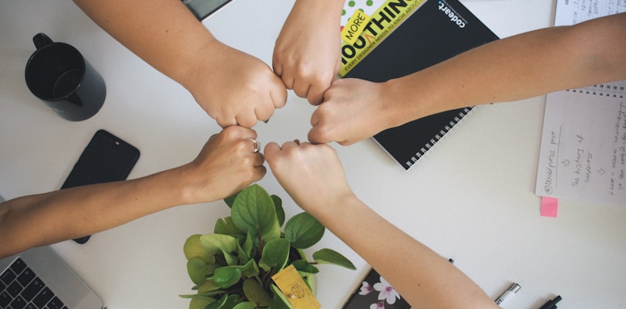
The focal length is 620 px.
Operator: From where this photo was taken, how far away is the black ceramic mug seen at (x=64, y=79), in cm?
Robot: Around 77 centimetres.
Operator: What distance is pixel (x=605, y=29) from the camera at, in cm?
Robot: Around 68 centimetres.
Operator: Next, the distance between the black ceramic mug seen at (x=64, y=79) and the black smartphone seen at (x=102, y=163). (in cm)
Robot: Around 11 centimetres.
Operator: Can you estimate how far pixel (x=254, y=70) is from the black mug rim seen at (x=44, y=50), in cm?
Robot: Around 26 centimetres.
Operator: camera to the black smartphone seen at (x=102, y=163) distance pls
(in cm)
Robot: Around 79 centimetres.
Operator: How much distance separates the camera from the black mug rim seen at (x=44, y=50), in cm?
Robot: Around 75 centimetres.
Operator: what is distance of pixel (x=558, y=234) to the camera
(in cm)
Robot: Around 76 centimetres.
